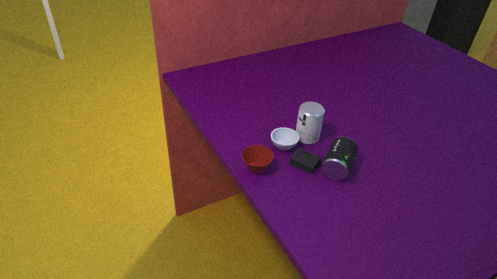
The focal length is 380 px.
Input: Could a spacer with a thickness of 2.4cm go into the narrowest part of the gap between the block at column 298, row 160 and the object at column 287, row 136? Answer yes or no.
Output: no
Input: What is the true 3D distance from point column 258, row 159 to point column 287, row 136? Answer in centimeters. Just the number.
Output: 13.4
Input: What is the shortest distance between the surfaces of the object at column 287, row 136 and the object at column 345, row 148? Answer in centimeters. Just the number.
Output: 9.0
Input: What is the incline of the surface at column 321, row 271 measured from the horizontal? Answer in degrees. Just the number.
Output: 0
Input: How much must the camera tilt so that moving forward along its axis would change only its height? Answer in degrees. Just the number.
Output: 50
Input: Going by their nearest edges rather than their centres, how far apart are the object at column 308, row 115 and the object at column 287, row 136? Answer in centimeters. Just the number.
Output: 0.8
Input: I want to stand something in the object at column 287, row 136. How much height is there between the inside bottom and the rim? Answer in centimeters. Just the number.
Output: 3.0
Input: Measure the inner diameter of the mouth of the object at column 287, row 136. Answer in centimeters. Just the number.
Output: 7.4
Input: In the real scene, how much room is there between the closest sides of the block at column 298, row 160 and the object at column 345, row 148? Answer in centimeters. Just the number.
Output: 1.4
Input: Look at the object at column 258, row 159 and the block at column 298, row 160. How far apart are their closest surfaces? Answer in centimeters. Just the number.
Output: 5.5
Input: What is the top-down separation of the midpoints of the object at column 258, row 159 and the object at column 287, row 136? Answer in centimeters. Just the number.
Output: 12.7
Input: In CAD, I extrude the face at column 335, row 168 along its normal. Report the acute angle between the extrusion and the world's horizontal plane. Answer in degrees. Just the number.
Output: 0
